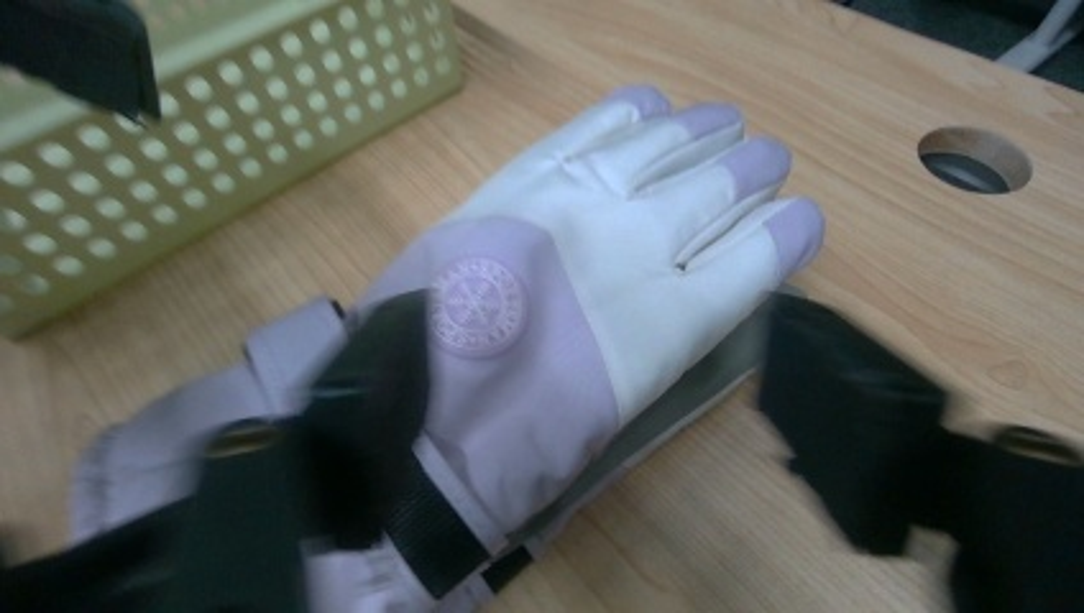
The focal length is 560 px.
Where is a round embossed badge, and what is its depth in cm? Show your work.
Pixel: (479, 297)
Endpoints: (478, 259), (478, 356)
Size in the image = 356 − 259 = 97 px
Actual size ≈ 2.8 cm
Distance = focal length × actual size / size in the image = 560 × 2.8 / 97 = 16.2 cm
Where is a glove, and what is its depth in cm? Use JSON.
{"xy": [612, 254], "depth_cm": 16.8}
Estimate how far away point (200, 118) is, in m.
0.246
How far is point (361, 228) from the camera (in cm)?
28.0
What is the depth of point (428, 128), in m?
0.322
